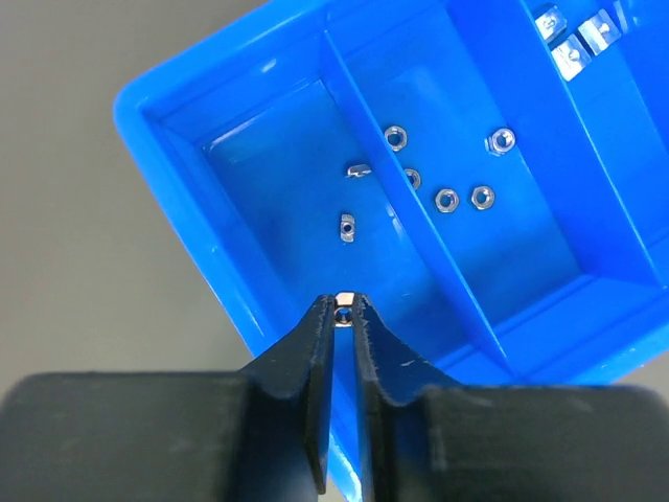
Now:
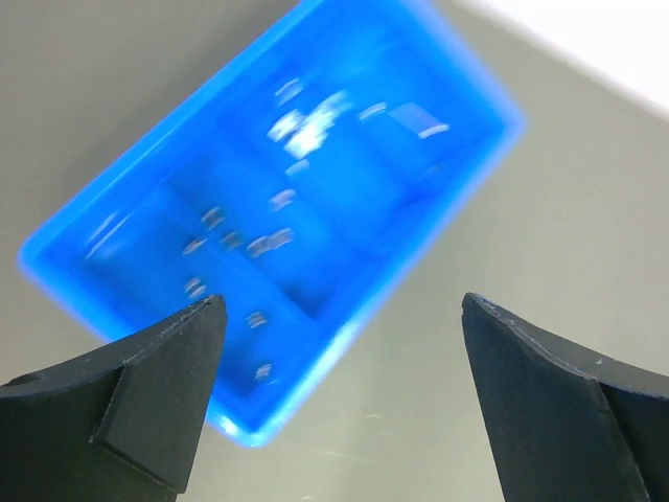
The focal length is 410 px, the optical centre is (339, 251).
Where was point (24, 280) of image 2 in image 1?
[128, 156]
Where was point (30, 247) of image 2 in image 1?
[129, 97]
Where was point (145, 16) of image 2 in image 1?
out of view
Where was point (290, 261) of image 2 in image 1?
[476, 237]
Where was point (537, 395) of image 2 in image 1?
on the gripper
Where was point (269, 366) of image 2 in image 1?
hidden
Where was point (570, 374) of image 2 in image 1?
on the gripper
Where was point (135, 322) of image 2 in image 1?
[246, 260]
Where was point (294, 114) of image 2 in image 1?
[556, 13]
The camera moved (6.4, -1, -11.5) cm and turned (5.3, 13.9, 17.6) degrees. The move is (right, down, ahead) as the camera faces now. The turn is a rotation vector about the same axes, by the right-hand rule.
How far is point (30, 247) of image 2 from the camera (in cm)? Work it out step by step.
Same point in image 1: (129, 97)
Lens distortion: small
Without the rotation = (129, 97) rotated by (-5.3, -13.9, -17.6) degrees = (-49, 212)
Parallax in x = -49 - 30 = -79 px
Pixels from centre = -49 - 339 = -388 px
Depth = (focal length · move right - pixels from centre · move ahead) / parallax = (410 · 6.4 - (-388) · (-11.5)) / (-79) = (2624 - 4462) / (-79) = -1838 / (-79) = 23.3 cm
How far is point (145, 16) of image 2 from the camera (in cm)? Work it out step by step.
Same point in image 1: out of view, so can't triangulate
Estimated depth ≈ 35.2 cm
